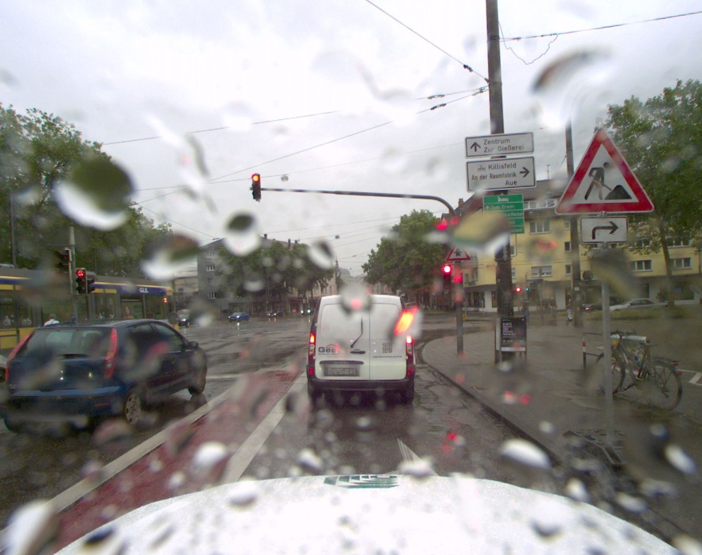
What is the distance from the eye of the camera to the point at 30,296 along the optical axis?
51.6 ft

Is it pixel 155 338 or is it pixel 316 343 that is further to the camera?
pixel 316 343

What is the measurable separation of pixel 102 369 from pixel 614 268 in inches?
2305

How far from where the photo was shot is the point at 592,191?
12.7ft

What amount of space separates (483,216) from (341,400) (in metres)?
6.80

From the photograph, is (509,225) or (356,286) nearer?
(356,286)

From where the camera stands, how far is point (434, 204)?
12.2 m

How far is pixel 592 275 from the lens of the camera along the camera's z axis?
171ft

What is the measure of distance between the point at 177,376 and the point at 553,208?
6060 mm

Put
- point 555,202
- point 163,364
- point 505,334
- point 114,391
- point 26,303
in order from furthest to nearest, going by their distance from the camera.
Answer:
point 26,303
point 505,334
point 163,364
point 114,391
point 555,202

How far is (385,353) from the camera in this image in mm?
6899

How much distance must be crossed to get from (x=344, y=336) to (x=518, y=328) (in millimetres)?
6336

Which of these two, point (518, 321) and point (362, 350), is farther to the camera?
point (518, 321)

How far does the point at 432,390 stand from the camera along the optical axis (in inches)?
318

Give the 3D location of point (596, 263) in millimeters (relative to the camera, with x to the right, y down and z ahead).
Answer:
(29408, -1625, 53492)

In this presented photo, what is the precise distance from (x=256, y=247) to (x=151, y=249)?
17058mm

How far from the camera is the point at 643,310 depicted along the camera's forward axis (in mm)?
32624

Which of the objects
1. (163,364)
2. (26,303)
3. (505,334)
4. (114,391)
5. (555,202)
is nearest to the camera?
(555,202)

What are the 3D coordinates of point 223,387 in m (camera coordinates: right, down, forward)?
(-2.48, 2.12, 8.60)

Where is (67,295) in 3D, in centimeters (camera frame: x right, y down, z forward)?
(-355, 23, 564)

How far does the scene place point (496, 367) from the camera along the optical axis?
11.3 metres

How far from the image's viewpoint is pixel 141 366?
580cm

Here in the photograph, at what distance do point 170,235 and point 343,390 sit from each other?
8103 cm
